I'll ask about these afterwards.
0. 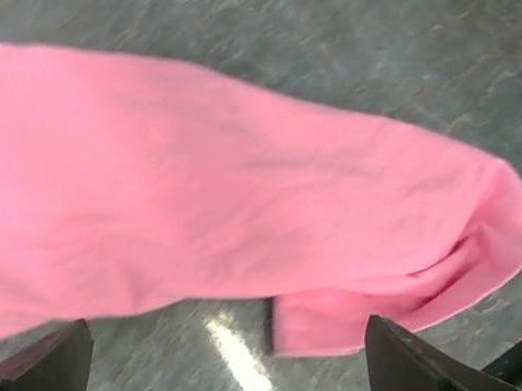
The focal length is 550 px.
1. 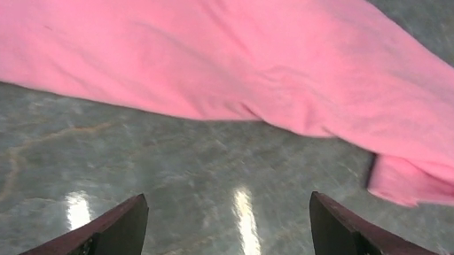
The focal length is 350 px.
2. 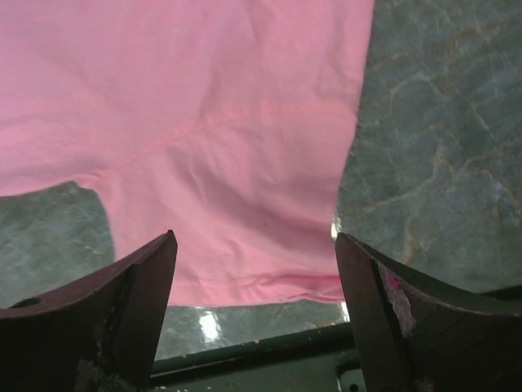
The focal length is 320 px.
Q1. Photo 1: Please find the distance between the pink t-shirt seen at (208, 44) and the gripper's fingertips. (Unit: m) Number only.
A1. 0.203

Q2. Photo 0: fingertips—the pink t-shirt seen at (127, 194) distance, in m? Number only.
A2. 0.187

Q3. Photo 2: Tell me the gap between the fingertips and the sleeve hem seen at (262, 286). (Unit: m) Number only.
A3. 0.114

